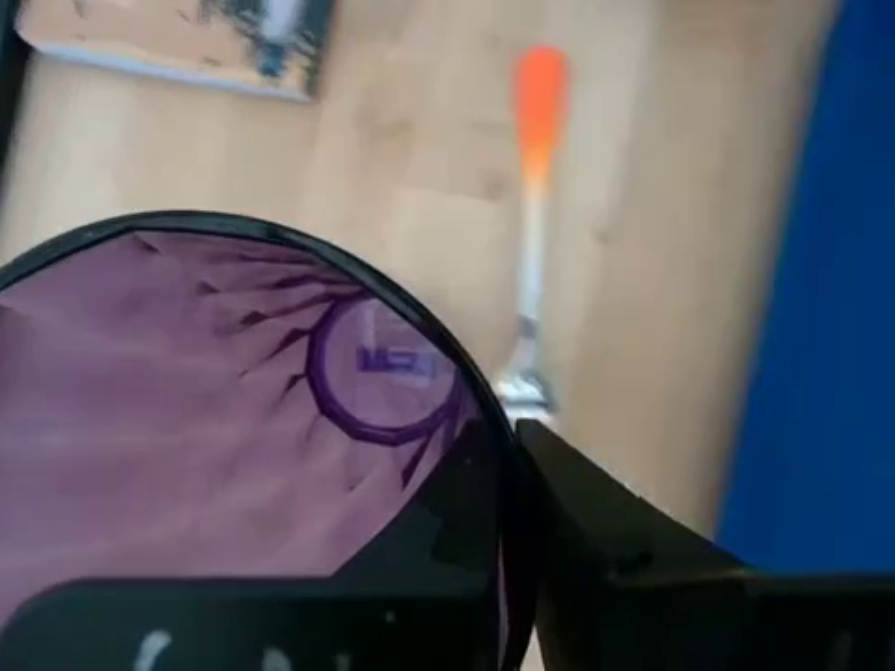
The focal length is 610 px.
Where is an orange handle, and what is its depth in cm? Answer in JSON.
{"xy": [543, 62], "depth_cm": 27.3}
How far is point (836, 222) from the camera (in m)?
0.252
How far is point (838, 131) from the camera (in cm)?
25.2
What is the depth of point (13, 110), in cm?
30.9
